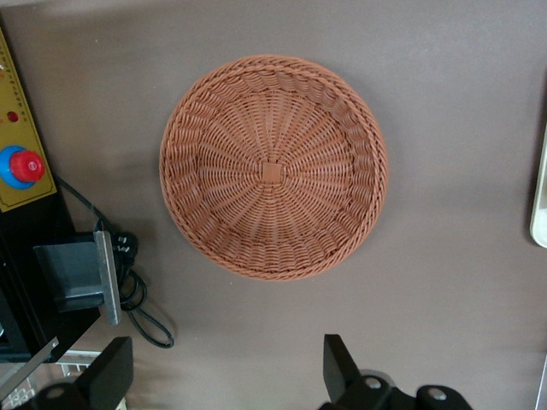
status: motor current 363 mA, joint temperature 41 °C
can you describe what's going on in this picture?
a round woven wicker basket sits on a plain grey surface, seen from above. on the left there's a black and yellow control box with a red button, plus a metal bracket and a coiled black cable. dark gripper parts poke in along the bottom, and bits of white objects show at the edges.
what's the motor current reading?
the motor current is 363 mA.
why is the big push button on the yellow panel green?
it's not green, it's red.
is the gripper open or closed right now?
it looks open, with a wide gap between the two dark fingers.
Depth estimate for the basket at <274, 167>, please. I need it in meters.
0.459
